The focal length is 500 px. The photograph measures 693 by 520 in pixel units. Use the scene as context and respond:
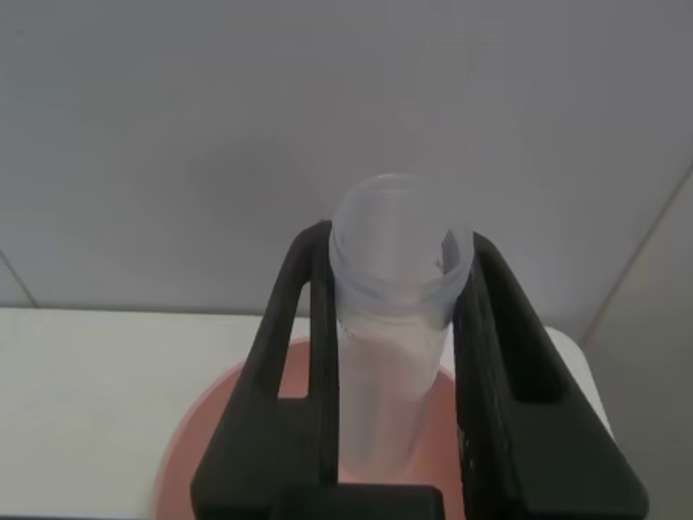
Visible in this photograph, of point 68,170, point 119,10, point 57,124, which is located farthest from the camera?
point 68,170

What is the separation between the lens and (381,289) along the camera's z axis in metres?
0.104

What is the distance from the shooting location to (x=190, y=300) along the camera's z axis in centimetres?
34.4

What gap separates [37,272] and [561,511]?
35.1 cm

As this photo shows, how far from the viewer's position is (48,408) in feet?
0.982

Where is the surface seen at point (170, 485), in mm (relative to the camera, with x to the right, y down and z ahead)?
(-72, 92, 203)

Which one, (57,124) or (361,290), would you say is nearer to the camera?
(361,290)

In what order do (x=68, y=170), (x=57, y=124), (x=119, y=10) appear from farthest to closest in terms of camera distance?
(x=68, y=170) → (x=57, y=124) → (x=119, y=10)

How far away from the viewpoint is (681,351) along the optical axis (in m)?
0.311

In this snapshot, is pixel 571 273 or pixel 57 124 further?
pixel 571 273

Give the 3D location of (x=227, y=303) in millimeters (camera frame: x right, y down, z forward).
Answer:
(-82, 30, 346)

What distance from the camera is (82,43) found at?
0.218 m

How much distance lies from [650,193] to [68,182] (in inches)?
12.56

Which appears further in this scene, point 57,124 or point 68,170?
point 68,170

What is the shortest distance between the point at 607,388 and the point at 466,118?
0.234 m

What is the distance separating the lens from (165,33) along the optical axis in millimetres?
214

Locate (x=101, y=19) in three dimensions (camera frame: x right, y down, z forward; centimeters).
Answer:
(-10.3, -10.1, 21.1)

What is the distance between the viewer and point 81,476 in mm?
272

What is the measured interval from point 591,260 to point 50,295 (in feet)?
1.181

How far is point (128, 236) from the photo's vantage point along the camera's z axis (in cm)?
30.3

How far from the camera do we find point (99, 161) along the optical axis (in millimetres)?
263

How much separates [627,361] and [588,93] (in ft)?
0.665
